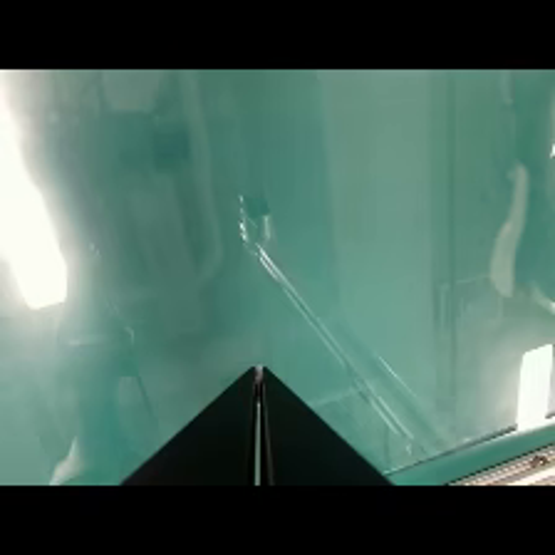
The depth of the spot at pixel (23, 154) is 270 millimetres.
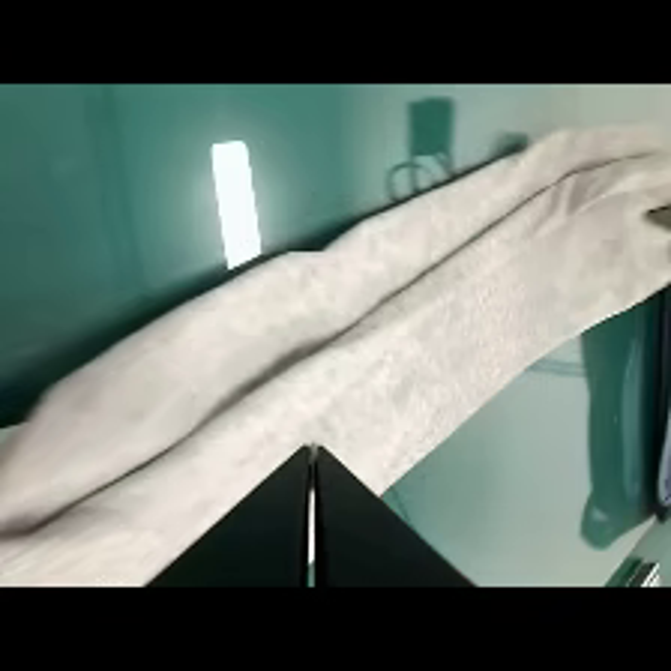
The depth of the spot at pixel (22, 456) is 244 millimetres.
